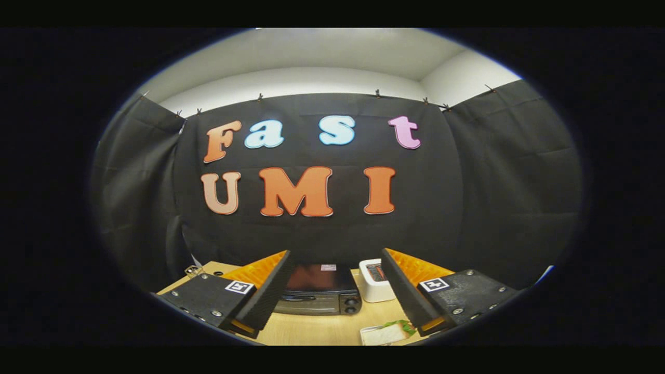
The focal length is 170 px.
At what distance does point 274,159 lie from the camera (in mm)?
714

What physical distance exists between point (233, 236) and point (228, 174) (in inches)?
13.82

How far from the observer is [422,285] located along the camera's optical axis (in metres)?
0.07

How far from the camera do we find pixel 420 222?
0.75 metres

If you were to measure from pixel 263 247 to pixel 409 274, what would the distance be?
29.79 inches

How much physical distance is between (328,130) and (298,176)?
0.944ft

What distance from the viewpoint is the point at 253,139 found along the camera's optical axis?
717 millimetres

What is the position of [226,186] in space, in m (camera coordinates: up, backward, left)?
(0.021, -0.697, 0.550)

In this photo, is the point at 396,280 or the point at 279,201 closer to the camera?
the point at 396,280

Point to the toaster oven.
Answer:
(319,293)

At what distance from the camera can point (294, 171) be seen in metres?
0.71

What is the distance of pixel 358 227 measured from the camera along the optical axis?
2.376ft

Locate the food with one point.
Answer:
(386, 332)

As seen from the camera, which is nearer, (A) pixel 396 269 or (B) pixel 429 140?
(A) pixel 396 269

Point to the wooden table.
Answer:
(311, 326)

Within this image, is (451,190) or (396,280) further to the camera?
(451,190)

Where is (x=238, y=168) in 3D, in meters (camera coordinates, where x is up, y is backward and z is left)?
(0.121, -0.703, 0.480)

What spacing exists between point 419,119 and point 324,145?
581mm

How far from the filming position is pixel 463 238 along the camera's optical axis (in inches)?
28.37

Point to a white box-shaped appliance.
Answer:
[375,283]

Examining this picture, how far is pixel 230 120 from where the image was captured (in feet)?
2.38
